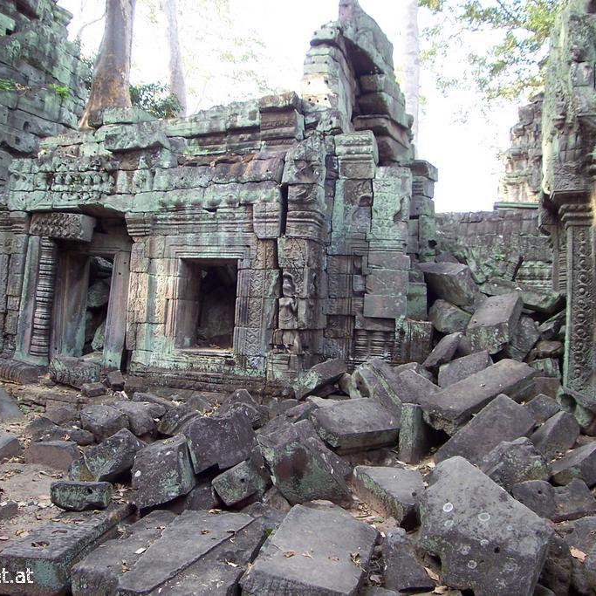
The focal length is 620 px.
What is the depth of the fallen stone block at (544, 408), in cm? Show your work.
Endpoints: (532, 416), (555, 399)
Actual span ≈ 25.9 cm
Span in pixels = √((555 - 532)² + (416 - 399)²) = 29 px
Distance from the camera = focal length · actual span / span in pixels = 620 · 25.9 / 29 = 553.7 cm
